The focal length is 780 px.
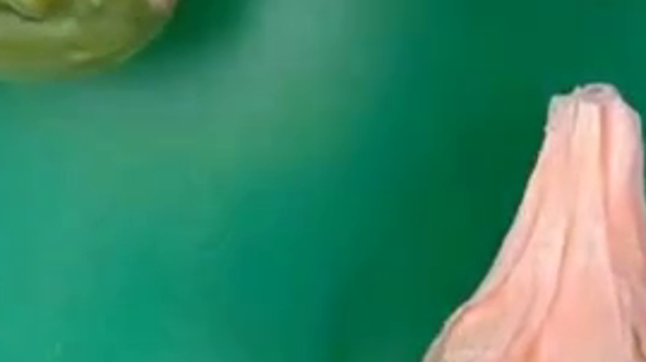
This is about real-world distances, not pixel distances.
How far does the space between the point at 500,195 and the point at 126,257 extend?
56 mm

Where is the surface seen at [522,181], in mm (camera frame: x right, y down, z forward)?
(28, 0, 109)

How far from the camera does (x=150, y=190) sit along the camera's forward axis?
117 millimetres

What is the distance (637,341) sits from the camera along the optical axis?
0.278ft

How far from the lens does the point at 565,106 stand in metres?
0.09

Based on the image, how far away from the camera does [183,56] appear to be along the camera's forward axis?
11.4 cm

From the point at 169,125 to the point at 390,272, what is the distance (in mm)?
38

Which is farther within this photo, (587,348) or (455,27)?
(455,27)

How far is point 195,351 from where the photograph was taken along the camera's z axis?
11.9 centimetres

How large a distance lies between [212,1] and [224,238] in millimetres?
33

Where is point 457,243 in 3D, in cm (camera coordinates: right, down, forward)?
(2.0, 0.9, 11.1)

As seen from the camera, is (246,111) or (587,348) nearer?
(587,348)

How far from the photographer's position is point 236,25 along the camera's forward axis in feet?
0.37

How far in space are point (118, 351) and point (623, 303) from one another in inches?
2.95

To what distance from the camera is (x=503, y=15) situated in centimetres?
10.7

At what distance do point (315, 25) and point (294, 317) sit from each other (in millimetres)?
42

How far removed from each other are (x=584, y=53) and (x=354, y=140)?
34 millimetres

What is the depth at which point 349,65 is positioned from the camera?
0.11 meters

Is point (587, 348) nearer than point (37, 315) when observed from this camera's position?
Yes

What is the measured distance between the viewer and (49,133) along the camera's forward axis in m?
0.12

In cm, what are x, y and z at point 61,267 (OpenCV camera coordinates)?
(-3.9, 1.3, 11.9)
